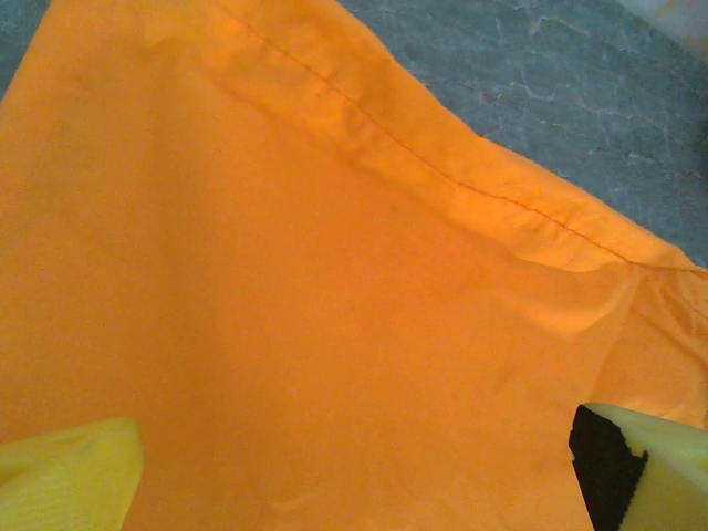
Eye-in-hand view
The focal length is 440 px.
What's the z-distance of the surface at (428, 154) from the camera?
(A) 25.6 cm
(B) 42.9 cm
(A) 25.6 cm
distance camera the surface at (362, 112)
(A) 47.3 cm
(B) 24.4 cm
(B) 24.4 cm
How long would a straight line from the surface at (362, 112) to the surface at (308, 73) be?
(A) 6.9 cm
(B) 3.6 cm
(C) 13.1 cm
(B) 3.6 cm
